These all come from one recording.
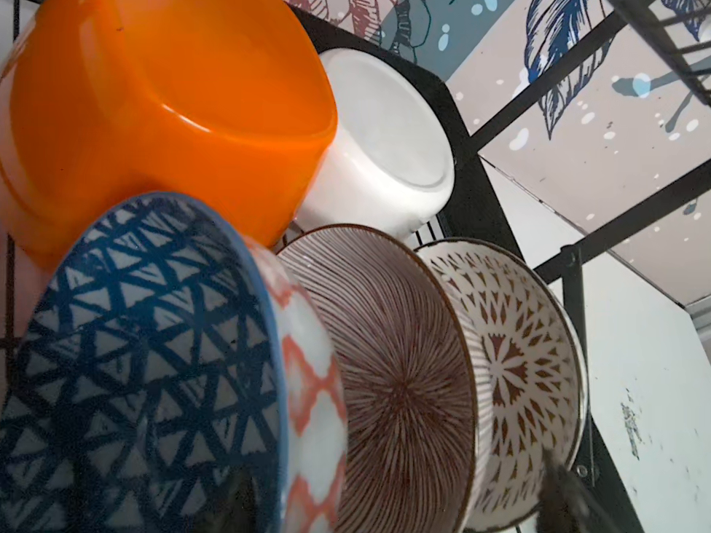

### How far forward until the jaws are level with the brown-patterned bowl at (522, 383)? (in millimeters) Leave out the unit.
106

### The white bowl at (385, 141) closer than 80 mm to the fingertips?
no

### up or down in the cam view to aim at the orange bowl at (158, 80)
up

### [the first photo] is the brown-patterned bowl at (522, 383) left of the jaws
no

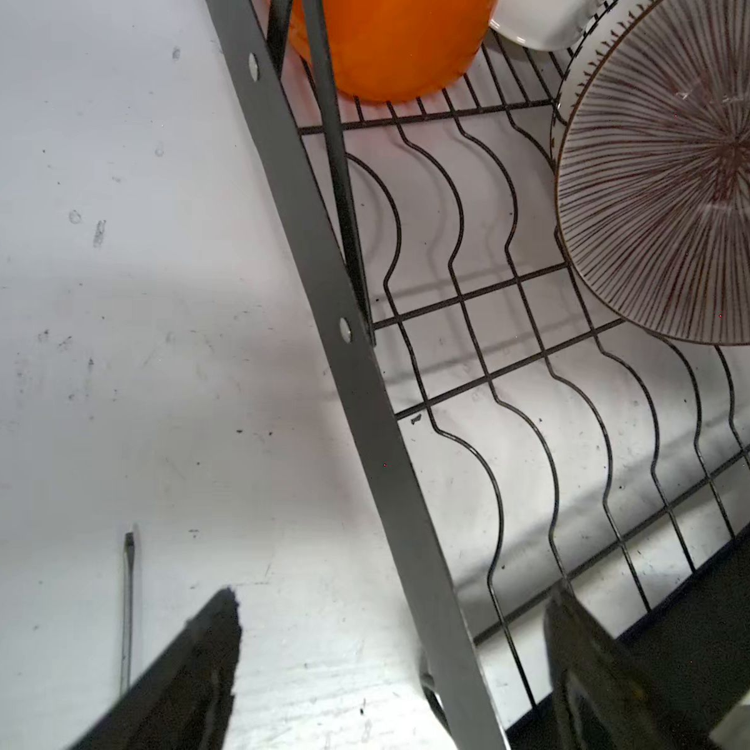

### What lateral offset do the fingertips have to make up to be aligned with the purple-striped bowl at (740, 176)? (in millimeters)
142 to the right

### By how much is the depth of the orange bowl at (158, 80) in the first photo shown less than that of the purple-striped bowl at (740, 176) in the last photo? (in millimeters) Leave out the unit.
28

